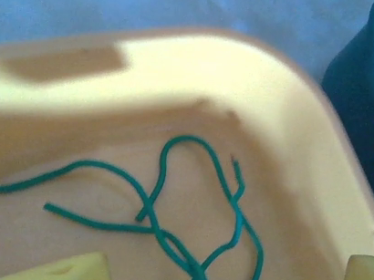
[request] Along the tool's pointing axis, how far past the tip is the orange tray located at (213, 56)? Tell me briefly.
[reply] Around 7 centimetres forward.
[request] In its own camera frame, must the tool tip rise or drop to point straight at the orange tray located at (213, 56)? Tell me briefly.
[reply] Needs to go up.
